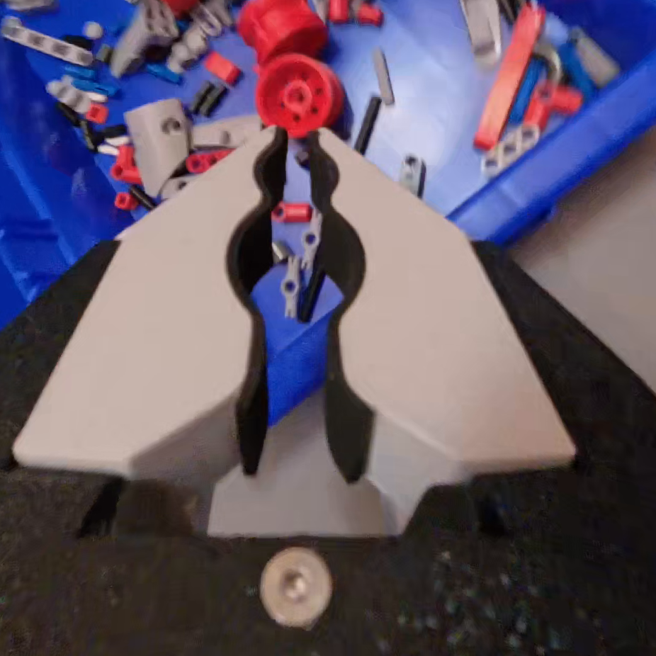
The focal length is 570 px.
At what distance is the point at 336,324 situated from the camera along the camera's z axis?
8.4 centimetres

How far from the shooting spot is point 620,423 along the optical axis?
0.074 m

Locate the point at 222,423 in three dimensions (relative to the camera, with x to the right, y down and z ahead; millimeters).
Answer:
(-13, 10, 73)

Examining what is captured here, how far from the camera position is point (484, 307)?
0.087m

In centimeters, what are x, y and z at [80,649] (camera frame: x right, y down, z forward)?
(-2.0, 2.5, 5.2)

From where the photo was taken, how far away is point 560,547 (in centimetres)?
6.4

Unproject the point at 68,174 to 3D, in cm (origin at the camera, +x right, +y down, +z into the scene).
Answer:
(-10.9, -6.5, 22.6)

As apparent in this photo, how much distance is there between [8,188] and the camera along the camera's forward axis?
195 millimetres

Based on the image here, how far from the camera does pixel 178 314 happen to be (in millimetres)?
83

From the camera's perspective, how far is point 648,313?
0.204m

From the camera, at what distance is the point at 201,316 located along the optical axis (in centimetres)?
8.3

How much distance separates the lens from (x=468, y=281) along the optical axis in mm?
91
